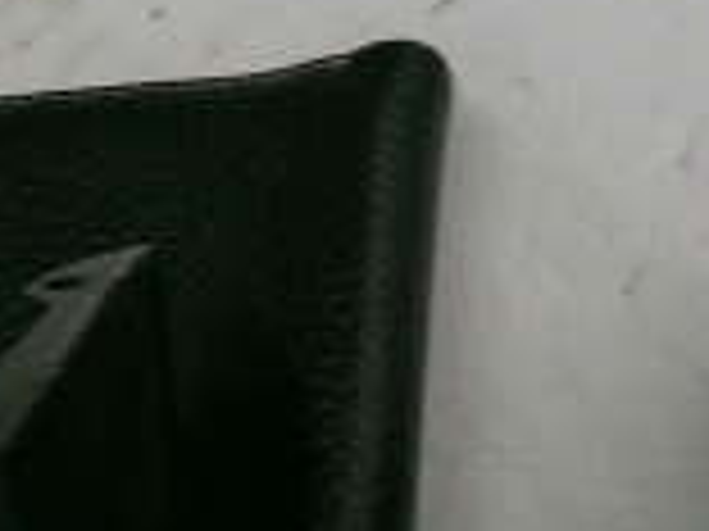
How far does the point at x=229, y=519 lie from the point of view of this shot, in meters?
About 0.080 m from the camera.

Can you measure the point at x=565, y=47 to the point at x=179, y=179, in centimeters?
5.4 cm

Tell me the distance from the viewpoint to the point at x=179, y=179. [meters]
Roughly 0.118 m from the viewpoint.

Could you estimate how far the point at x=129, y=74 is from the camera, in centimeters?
It's roughly 15.0 cm from the lens.

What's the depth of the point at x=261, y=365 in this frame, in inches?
I'd estimate 3.9 in.

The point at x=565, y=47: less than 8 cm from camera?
no

